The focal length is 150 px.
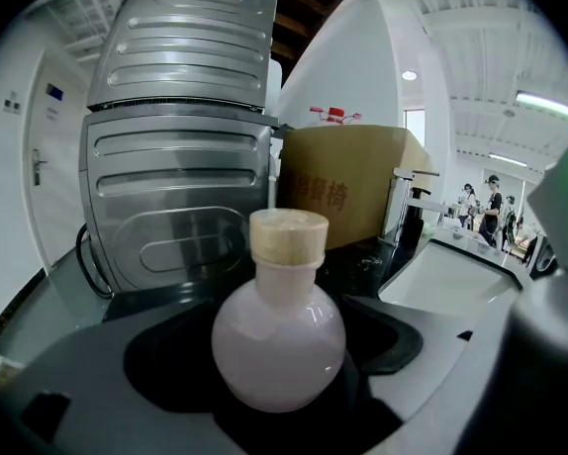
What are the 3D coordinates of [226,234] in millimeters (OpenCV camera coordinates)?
(-165, 21, 408)

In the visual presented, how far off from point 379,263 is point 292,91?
6.475 ft

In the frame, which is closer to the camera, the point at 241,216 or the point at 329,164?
the point at 241,216

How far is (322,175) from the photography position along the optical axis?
501 millimetres

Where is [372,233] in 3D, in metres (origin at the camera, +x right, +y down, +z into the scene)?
(0.246, 0.018, 0.382)

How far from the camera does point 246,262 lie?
47.2 cm

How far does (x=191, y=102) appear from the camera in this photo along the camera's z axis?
25.3cm

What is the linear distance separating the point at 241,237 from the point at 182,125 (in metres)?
0.337

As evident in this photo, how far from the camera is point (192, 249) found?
0.368m

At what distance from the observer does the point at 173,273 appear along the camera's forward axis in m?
0.356

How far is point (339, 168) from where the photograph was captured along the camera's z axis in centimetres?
43.7

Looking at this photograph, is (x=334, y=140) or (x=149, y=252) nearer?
(x=149, y=252)

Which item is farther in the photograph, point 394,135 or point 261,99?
point 261,99

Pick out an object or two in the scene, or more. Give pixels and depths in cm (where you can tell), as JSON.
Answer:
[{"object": "ribbed steel appliance", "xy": [178, 159], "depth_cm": 28.6}, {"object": "bottle", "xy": [277, 339]}, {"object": "cardboard box", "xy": [351, 194], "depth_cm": 42.1}]

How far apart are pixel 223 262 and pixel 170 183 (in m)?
0.263

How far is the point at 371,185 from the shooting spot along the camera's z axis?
367 millimetres

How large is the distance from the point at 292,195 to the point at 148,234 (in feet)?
1.838

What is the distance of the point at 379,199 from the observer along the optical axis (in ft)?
1.162
